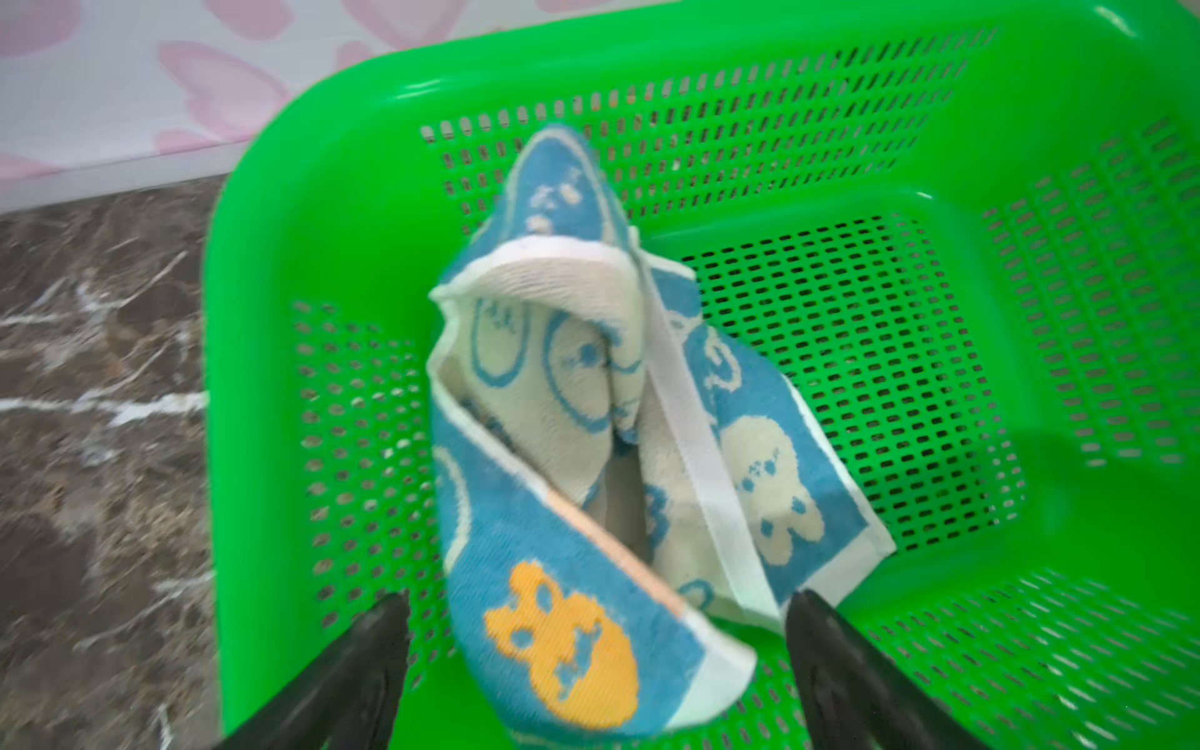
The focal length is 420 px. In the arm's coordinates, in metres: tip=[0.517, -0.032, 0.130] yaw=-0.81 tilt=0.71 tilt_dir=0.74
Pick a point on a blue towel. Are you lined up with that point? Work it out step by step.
Blue towel: at (647, 493)
Going straight down, the gripper lands at: (589, 572)
Gap right in the image ≈ 0.023 m
Gap up in the image ≈ 0.023 m
Image right, in the arm's axes = (cos(yaw), sin(yaw)) = (cos(-0.81), sin(-0.81)) = (0.689, -0.724)
Image up, in the arm's axes = (-sin(yaw), cos(yaw)) = (0.724, 0.689)
Move = gap right × image right + gap up × image up = 0.023 × (0.689, -0.724) + 0.023 × (0.724, 0.689) = (0.032, -0.001) m
Target = tip + move = (0.517, -0.032) + (0.032, -0.001) = (0.549, -0.033) m
Length of the move = √(0.032² + (-0.001)²) = 0.032 m
Lined up (within 0.02 m)? 0.032 ≥ 0.02, so no
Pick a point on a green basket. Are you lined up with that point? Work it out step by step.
Green basket: at (914, 178)
Going straight down, the gripper lands at: (589, 572)
Gap right in the image ≈ 0.184 m
Gap up in the image ≈ 0.183 m
Image right, in the arm's axes = (cos(yaw), sin(yaw)) = (cos(-0.81), sin(-0.81)) = (0.689, -0.724)
Image up, in the arm's axes = (-sin(yaw), cos(yaw)) = (0.724, 0.689)
Move = gap right × image right + gap up × image up = 0.184 × (0.689, -0.724) + 0.183 × (0.724, 0.689) = (0.259, -0.007) m
Target = tip + move = (0.517, -0.032) + (0.259, -0.007) = (0.776, -0.039) m
Length of the move = √(0.259² + (-0.007)²) = 0.259 m
Lined up (within 0.02 m)? 0.259 ≥ 0.02, so no
